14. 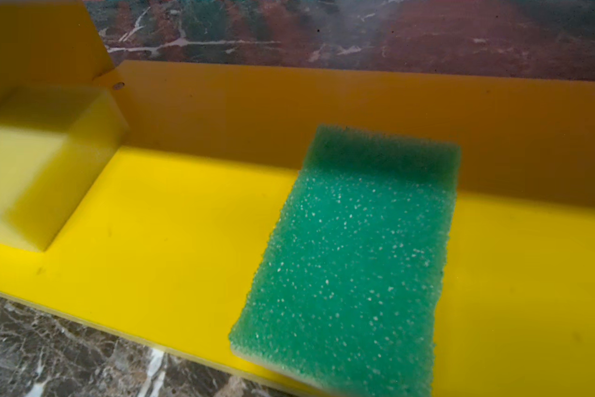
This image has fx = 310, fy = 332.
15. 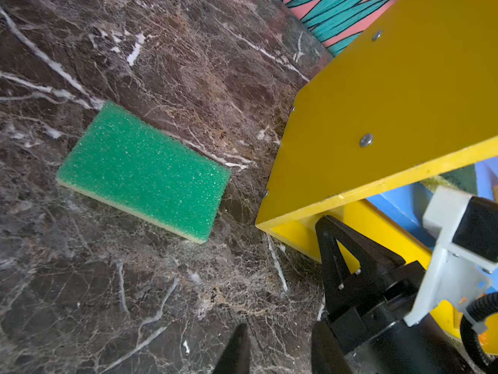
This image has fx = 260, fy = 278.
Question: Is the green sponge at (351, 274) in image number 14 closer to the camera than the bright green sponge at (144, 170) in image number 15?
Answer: Yes.

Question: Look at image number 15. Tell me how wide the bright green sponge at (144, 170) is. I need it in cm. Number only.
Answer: 6.8

